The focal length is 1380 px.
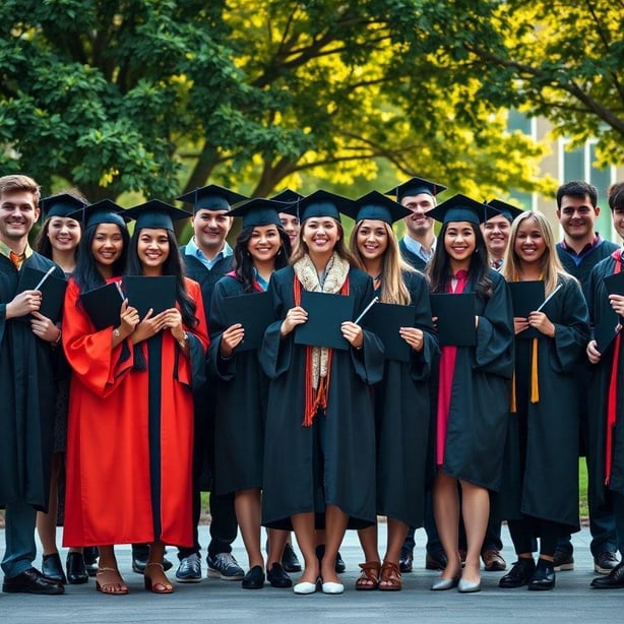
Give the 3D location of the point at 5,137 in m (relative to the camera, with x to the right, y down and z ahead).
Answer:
(-3.12, -1.77, 14.05)

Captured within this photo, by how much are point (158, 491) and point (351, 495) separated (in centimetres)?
111

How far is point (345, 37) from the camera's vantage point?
16614 millimetres

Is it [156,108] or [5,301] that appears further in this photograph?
[156,108]

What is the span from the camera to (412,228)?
31.0ft

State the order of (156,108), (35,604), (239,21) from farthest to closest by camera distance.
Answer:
(239,21), (156,108), (35,604)

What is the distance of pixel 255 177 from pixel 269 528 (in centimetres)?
1520

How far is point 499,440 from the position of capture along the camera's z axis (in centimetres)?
795

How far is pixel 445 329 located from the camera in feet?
26.3

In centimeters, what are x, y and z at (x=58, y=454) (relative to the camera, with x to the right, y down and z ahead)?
(-152, 86, 831)

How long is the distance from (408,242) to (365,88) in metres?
9.81

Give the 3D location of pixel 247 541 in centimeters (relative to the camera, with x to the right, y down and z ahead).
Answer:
(-38, 135, 816)

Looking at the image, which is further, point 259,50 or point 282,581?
point 259,50

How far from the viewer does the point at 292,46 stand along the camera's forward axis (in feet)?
59.0

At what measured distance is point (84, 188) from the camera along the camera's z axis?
15658 mm

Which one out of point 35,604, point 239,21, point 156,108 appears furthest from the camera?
point 239,21

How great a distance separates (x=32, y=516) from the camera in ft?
26.0

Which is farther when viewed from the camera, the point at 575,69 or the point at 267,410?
the point at 575,69

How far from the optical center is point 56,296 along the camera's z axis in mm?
7886

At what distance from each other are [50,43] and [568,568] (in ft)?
31.8

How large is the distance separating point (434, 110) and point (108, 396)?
11.3m

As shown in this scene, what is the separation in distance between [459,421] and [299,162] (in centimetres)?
1190

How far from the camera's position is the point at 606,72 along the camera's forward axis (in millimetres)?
15347
